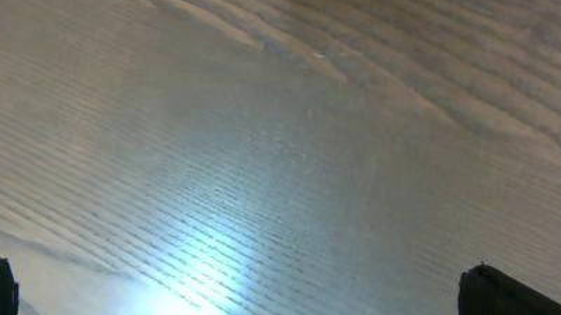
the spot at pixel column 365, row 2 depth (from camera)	29.0cm.
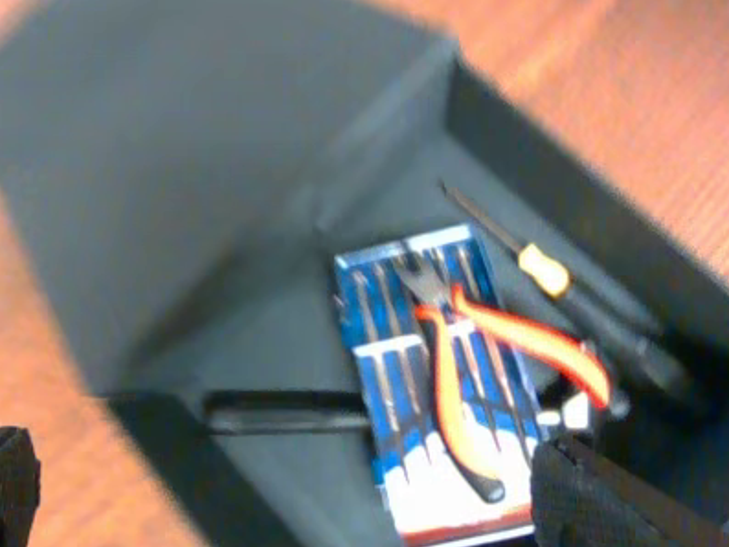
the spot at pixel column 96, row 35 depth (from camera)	34.2cm.
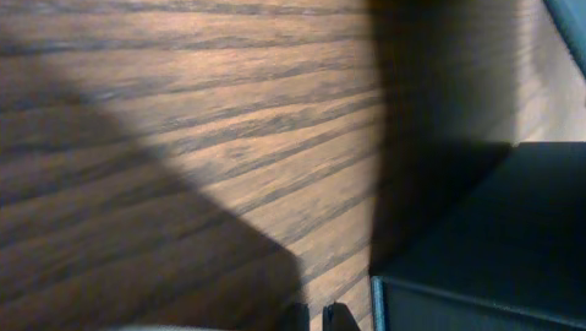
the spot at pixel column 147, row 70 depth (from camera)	6.7cm.
